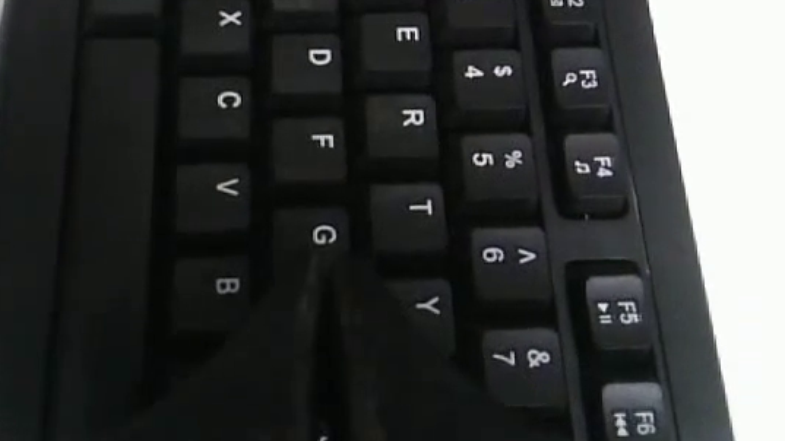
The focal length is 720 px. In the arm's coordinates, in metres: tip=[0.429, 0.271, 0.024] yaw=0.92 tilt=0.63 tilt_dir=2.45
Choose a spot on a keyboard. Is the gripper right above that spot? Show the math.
Keyboard: pixel (322, 38)
Spot straight below the gripper: (320, 343)
Offset right in the picture ≈ 0.000 m
Offset up in the picture ≈ 0.063 m
Picture right, in the arm's axes = (cos(yaw), sin(yaw)) = (cos(0.92), sin(0.92)) = (0.606, 0.796)
Picture up, in the arm's axes = (-sin(yaw), cos(yaw)) = (-0.796, 0.606)
Move = offset right × picture right + offset up × picture up = 0.000 × (0.606, 0.796) + 0.063 × (-0.796, 0.606) = (-0.050, 0.038) m
New position = tip + move = (0.429, 0.271) + (-0.050, 0.038) = (0.379, 0.309) m
Length of the move = √((-0.050)² + 0.038²) = 0.063 m
Lined up (within 0.02 m)? 0.063 ≥ 0.02, so no
